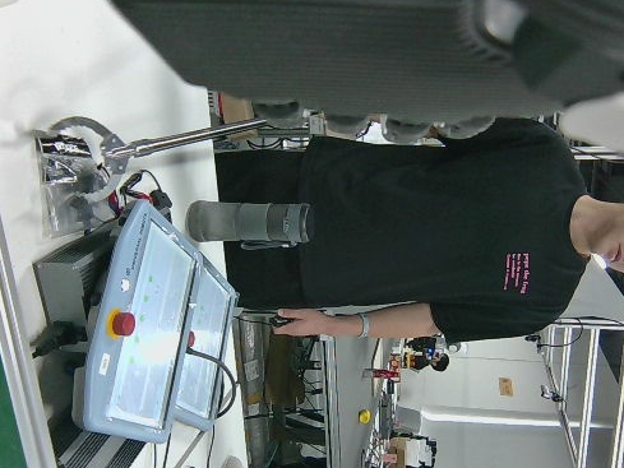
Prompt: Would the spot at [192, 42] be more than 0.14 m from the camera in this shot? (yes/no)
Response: no

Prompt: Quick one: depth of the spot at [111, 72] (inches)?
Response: 33

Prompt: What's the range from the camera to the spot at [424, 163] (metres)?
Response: 1.17

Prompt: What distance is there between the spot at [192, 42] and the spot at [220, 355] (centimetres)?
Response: 100

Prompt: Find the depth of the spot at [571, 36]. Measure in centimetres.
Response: 8

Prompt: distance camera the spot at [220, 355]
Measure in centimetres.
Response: 105

